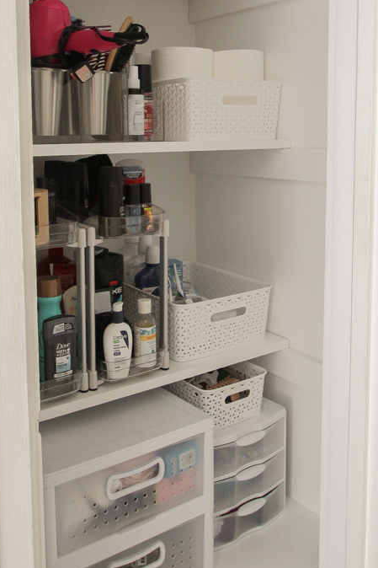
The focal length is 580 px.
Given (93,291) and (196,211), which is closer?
(93,291)

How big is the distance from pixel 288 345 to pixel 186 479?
1.20 feet

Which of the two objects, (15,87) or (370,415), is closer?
(15,87)

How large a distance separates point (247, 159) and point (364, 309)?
1.75 ft

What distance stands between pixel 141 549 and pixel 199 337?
386 millimetres

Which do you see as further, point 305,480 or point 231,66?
point 305,480

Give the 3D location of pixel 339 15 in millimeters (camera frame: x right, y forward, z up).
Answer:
(227, 840, 403)

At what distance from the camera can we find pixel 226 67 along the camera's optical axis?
45.0 inches

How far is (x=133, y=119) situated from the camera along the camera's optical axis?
1005 mm

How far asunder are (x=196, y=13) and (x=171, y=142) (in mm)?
534

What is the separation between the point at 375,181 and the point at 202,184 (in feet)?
2.20

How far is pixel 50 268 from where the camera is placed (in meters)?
1.03

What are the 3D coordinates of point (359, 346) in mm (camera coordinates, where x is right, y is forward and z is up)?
(258, 915, -92)

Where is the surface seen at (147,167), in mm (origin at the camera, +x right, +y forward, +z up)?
(-100, 1377, 284)

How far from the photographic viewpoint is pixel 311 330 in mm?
1250

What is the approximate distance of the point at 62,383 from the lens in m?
0.97

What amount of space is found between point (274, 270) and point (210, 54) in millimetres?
491

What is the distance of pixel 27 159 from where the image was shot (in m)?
0.56

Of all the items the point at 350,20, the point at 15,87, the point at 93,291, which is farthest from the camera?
the point at 93,291

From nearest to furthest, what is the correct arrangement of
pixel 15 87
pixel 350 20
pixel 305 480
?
pixel 15 87
pixel 350 20
pixel 305 480

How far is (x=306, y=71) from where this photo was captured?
1.14m

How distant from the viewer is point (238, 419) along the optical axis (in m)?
1.27

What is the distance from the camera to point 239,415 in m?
1.26
